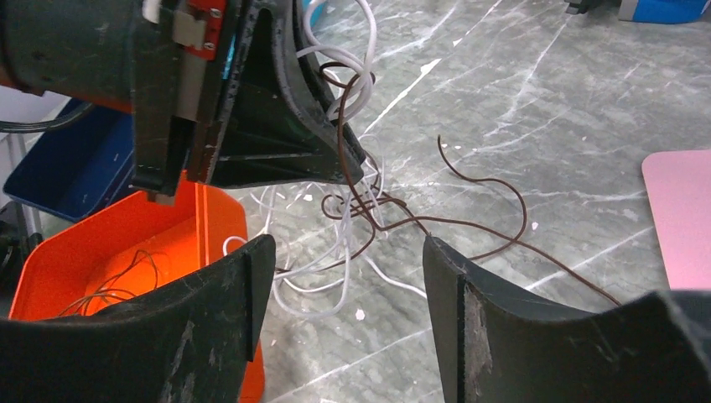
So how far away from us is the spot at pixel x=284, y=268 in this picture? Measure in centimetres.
I'd say 29.0 centimetres.
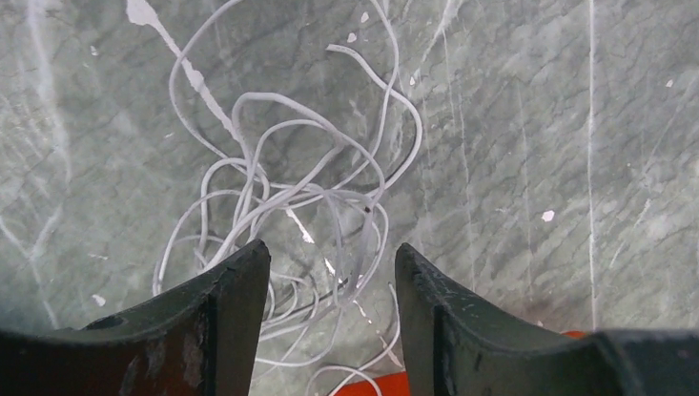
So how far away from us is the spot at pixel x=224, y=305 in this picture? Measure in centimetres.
I'd say 9.0 centimetres.
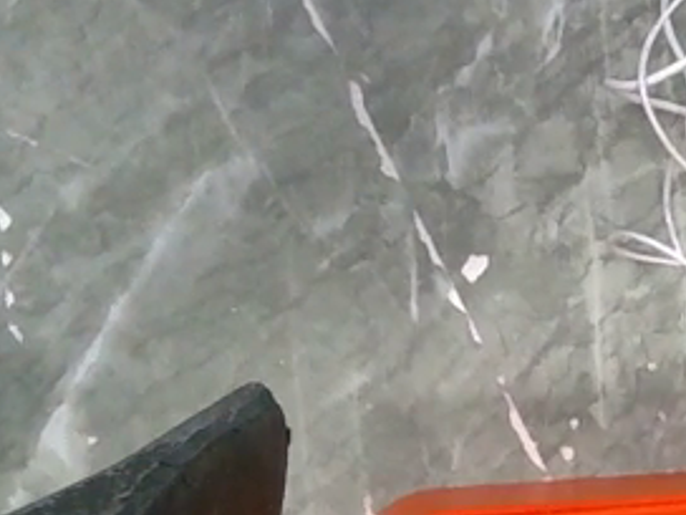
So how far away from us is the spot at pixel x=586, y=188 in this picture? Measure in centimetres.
I'd say 32.0 centimetres.
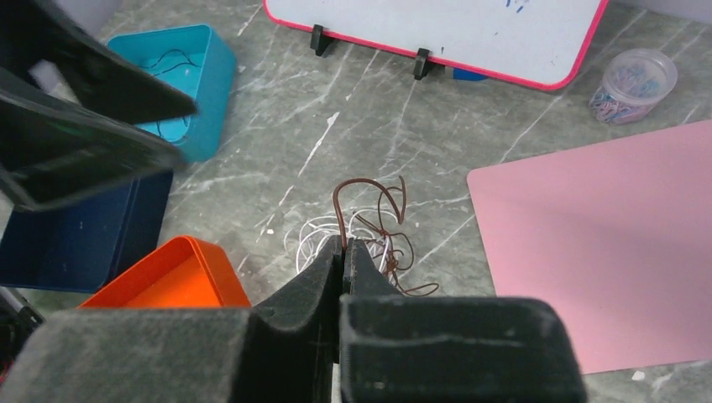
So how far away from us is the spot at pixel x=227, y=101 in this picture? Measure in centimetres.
I'd say 52.0 centimetres.
